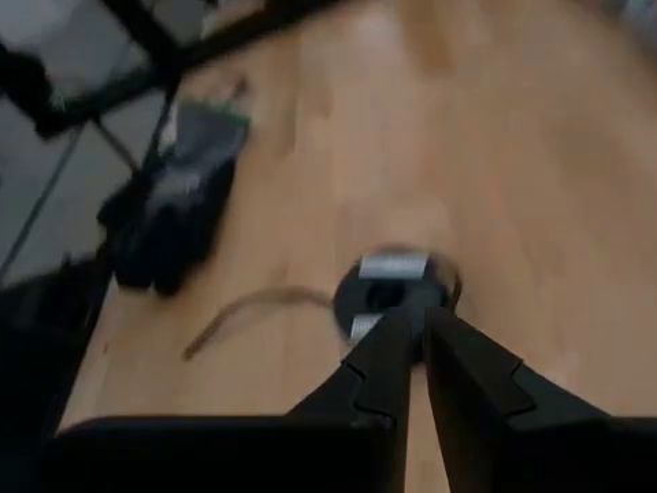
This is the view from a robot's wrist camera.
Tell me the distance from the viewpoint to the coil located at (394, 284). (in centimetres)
I'd estimate 25.8 cm.
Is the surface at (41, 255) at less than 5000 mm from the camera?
yes
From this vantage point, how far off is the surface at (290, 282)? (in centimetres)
The camera is 34.6 cm from the surface at (290, 282).
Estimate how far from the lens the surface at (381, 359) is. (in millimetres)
About 74 mm from the camera.
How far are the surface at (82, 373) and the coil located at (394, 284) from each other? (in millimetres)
Estimated: 295 mm.
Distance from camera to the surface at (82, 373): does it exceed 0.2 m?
yes
